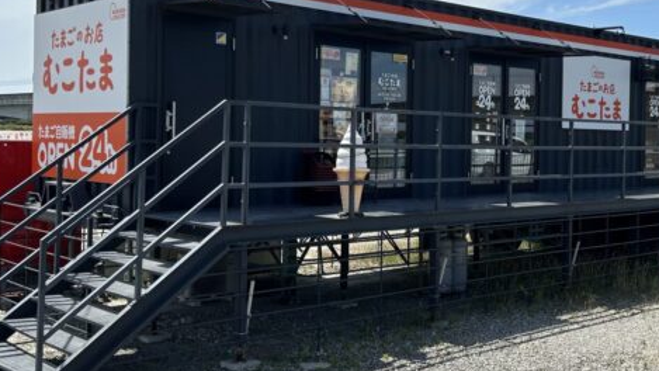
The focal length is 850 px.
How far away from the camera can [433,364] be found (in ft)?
24.5

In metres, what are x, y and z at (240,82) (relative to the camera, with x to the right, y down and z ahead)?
(-0.94, -1.10, 9.12)

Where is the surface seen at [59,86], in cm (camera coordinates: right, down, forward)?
(-298, -110, 962)

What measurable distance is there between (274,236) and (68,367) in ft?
6.47

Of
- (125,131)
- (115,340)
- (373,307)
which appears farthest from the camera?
(373,307)

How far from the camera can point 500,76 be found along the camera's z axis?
1200 cm

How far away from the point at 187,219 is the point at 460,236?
4202mm

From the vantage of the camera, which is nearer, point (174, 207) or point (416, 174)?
point (174, 207)

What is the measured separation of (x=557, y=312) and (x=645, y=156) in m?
5.79

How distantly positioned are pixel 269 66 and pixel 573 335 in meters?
4.31

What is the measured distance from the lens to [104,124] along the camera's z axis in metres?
8.54

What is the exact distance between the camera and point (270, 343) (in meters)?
8.31

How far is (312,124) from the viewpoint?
9819 mm

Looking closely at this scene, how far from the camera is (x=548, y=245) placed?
13979 mm

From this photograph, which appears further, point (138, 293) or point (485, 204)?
point (485, 204)

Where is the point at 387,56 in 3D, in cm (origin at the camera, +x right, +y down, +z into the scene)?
(72, -159, 1051)

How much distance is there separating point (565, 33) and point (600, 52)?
2.99 feet

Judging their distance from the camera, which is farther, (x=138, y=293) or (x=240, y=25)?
(x=240, y=25)

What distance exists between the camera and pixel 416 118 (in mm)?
10863

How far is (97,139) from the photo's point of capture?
29.2 ft

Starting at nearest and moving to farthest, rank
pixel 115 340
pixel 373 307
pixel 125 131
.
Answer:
1. pixel 115 340
2. pixel 125 131
3. pixel 373 307

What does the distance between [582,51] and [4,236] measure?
342 inches

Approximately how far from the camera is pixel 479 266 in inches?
486
